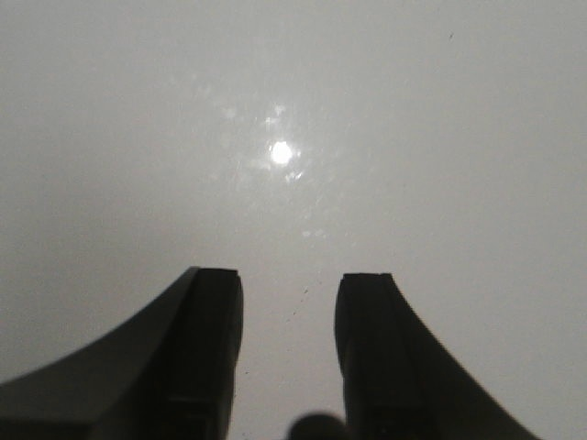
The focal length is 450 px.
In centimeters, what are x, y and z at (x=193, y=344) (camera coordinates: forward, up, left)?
(8.7, -2.8, 1.9)

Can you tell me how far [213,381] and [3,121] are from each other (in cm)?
42.9

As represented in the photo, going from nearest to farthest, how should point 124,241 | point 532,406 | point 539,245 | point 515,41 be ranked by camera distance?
point 532,406 → point 539,245 → point 124,241 → point 515,41

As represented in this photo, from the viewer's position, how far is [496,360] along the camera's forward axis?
312mm

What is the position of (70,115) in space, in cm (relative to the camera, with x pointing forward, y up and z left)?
(40.8, 7.5, 20.2)

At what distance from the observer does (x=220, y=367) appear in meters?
0.081

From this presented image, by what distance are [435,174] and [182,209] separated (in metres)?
0.207

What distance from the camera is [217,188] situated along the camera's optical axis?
37.3 centimetres

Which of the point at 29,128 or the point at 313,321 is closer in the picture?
the point at 313,321

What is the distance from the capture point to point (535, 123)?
0.370 m

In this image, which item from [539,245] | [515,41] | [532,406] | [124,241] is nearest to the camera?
[532,406]

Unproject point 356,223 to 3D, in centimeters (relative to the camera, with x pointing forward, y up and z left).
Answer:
(35.4, -1.9, -4.9)

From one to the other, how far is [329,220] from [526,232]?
0.485 feet

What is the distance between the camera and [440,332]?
32.1cm

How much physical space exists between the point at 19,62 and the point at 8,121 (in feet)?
0.207

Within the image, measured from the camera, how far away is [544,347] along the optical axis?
312mm

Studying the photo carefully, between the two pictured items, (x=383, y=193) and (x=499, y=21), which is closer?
(x=383, y=193)

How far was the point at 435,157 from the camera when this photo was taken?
1.205 feet

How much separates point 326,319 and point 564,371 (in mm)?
164

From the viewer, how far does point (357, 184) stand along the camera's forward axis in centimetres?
36.5

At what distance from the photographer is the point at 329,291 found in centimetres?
33.7

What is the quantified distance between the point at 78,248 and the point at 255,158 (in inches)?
6.31

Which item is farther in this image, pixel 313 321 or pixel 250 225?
pixel 250 225
